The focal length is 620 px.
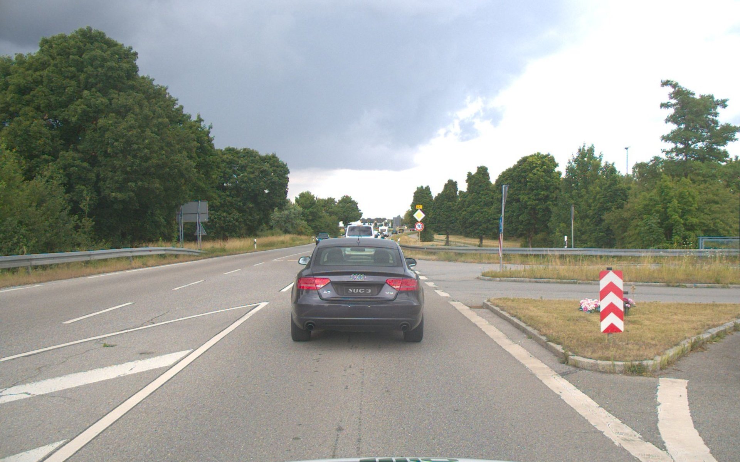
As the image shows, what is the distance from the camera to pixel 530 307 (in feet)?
38.8

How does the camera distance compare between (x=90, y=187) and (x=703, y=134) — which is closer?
(x=90, y=187)

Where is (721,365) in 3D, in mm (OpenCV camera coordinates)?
(4039, 1544, 7279)

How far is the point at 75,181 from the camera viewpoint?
3086cm

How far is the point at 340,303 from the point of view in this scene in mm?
7680

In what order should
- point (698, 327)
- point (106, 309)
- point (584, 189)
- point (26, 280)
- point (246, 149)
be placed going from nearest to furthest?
point (698, 327)
point (106, 309)
point (26, 280)
point (584, 189)
point (246, 149)

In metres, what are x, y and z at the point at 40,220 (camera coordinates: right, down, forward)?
(-12.04, -0.24, 22.32)

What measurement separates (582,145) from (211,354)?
51.8 m

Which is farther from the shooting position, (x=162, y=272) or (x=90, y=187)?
(x=90, y=187)

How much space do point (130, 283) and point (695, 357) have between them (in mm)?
14880

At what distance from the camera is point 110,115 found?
32.4m

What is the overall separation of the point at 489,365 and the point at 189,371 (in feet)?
11.1

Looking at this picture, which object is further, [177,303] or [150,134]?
[150,134]

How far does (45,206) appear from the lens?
2283cm

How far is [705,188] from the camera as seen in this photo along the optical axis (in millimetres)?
33643

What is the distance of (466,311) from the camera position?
1215 centimetres

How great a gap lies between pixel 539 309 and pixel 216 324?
5.82 metres

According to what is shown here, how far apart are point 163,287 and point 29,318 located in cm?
624

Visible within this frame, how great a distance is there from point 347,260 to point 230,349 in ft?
6.08

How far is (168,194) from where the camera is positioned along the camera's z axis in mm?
35163

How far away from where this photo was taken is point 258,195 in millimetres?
66418

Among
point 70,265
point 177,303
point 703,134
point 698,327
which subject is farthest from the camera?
point 703,134

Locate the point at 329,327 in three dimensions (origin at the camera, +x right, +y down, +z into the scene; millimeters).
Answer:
(-576, 1172, 7648)
